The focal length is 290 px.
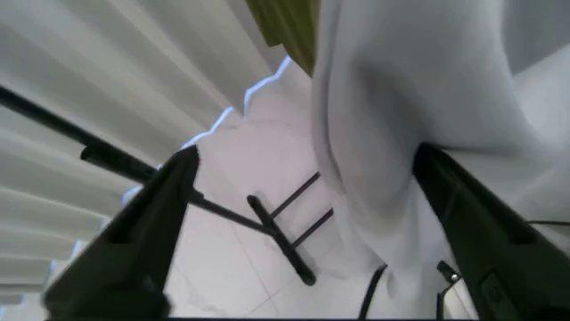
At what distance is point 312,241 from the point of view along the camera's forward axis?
1.04 meters

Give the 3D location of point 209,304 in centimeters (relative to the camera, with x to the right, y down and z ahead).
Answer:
(-28.0, 54.2, 109.0)

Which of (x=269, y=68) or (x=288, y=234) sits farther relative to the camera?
(x=269, y=68)

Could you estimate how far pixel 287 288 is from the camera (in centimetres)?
100.3

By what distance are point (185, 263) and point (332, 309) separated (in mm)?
637

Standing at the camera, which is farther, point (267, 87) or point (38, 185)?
point (267, 87)

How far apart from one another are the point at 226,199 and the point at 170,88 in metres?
0.52

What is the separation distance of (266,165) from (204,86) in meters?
0.45

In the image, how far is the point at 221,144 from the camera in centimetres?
140.1

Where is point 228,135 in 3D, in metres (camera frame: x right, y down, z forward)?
(-0.268, -0.131, 1.408)

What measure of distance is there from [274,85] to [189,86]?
0.41 m

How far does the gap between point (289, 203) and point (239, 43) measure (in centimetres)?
70.1

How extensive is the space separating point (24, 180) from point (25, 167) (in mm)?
51

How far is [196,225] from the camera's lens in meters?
1.26

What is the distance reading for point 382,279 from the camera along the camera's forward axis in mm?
896

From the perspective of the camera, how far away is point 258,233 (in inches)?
44.48

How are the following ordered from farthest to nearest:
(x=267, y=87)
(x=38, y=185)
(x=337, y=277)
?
(x=267, y=87), (x=38, y=185), (x=337, y=277)

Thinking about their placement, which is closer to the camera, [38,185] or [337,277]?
[337,277]

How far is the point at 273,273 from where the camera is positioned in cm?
104.3

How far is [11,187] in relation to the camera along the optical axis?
1048 millimetres

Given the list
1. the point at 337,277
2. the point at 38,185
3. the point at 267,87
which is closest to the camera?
the point at 337,277

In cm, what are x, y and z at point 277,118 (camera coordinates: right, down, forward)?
(-2.7, -20.2, 133.1)

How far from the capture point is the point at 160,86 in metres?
1.17
